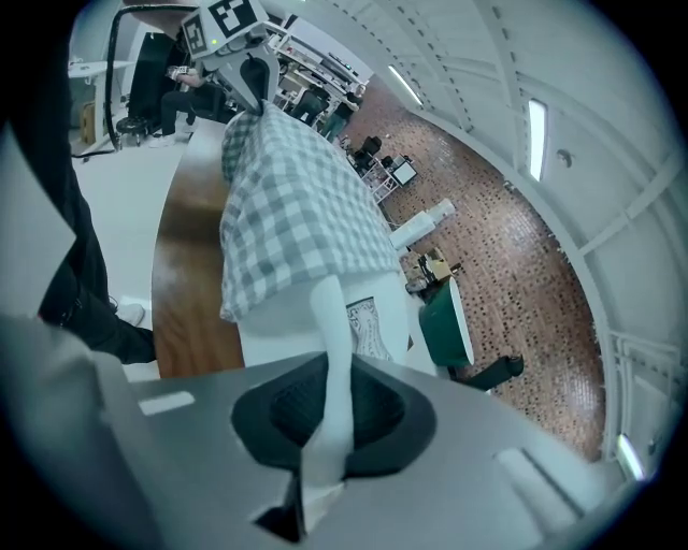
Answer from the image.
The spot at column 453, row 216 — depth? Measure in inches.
About 101.8 in.
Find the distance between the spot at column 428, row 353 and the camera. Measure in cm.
About 204.9 cm.
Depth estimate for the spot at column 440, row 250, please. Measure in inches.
About 107.0 in.
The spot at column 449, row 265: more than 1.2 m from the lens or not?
Yes.
